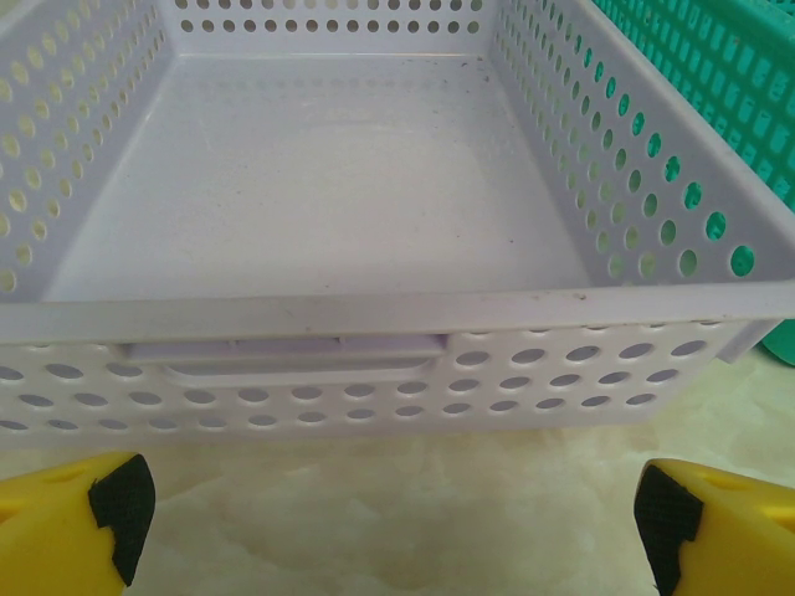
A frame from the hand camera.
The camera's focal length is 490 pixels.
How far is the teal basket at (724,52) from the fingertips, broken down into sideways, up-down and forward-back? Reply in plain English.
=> Move 12.8cm right, 7.7cm up and 14.2cm forward.
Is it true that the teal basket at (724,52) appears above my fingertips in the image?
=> Yes.
